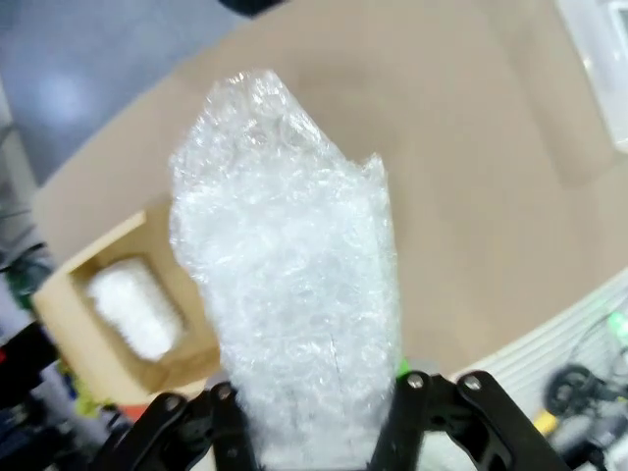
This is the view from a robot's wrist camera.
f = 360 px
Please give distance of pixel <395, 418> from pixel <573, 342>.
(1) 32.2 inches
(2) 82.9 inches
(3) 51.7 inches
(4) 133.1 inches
(1) 32.2 inches
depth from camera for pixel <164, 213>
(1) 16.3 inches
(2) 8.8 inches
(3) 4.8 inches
(1) 16.3 inches
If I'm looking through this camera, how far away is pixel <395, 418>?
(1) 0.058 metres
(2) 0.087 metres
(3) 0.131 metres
(2) 0.087 metres
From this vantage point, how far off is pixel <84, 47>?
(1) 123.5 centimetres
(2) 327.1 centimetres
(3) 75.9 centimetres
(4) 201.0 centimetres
(1) 123.5 centimetres
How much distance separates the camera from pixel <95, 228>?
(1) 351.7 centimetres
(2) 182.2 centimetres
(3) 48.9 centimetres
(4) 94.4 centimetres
(3) 48.9 centimetres
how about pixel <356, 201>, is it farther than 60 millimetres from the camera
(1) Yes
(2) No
(1) Yes
